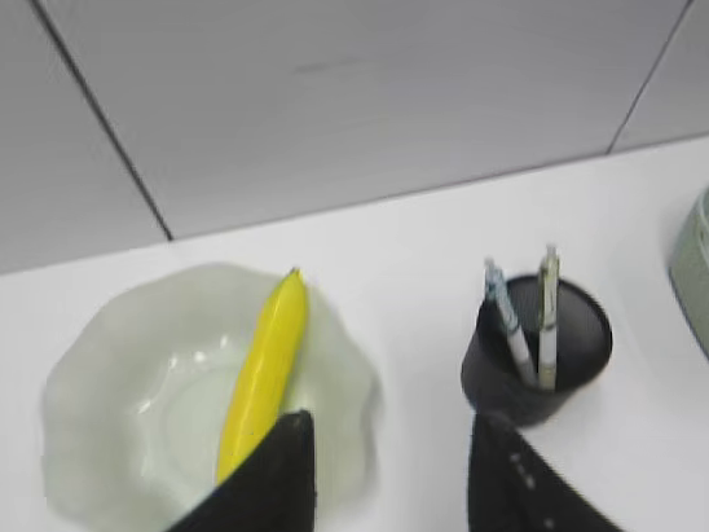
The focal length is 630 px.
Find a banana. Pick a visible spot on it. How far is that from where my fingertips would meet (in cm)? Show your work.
Where the fingertips would meet: pixel (392, 474), depth: about 12.0 cm
Banana: pixel (265, 368), depth: about 42.8 cm
Ahead = object depth - fingertip depth = 42.8 - 12.0 = 30.8 cm
Right of the fingertips: about -7.8 cm
Down from the fingertips: about 1.9 cm
Distance = sqrt(ahead^2 + right^2 + down^2) = sqrt(30.8^2 + (-7.8)^2 + 1.9^2) = 31.8 cm
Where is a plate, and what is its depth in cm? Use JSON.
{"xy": [106, 427], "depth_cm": 44.5}
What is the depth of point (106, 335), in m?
0.444
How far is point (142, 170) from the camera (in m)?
0.455
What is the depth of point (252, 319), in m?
0.468
